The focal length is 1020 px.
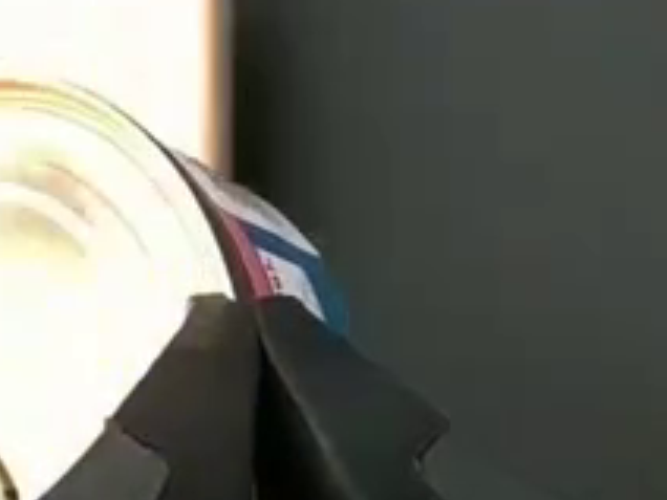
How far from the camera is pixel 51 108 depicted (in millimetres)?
114

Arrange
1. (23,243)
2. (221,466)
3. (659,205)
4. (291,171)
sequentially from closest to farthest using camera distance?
(221,466), (23,243), (659,205), (291,171)

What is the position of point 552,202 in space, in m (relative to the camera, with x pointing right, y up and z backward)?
(0.056, 0.013, -0.283)

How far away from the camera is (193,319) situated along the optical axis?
3.86 inches

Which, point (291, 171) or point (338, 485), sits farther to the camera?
point (291, 171)

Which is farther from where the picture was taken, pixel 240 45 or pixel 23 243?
pixel 240 45

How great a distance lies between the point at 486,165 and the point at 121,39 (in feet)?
0.361

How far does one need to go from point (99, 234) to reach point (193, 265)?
0.041 feet

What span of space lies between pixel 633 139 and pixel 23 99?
19.8 centimetres

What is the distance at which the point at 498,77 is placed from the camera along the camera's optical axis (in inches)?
11.62

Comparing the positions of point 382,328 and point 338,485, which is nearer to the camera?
point 338,485

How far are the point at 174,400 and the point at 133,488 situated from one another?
0.046 ft

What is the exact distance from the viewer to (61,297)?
112 mm

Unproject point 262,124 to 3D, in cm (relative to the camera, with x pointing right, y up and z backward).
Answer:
(-2.3, 4.0, -32.3)

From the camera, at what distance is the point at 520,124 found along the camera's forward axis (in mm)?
291

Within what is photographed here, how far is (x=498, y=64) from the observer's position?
0.972ft

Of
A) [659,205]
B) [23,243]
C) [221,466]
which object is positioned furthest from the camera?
[659,205]

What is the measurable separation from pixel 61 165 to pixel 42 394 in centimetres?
2.6

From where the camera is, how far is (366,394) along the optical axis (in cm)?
8.3

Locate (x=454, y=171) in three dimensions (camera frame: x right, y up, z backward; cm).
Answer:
(3.3, 2.2, -29.5)

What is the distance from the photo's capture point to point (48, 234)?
113 mm

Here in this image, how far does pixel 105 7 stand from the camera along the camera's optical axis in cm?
29.6

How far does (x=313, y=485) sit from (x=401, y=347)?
214 mm
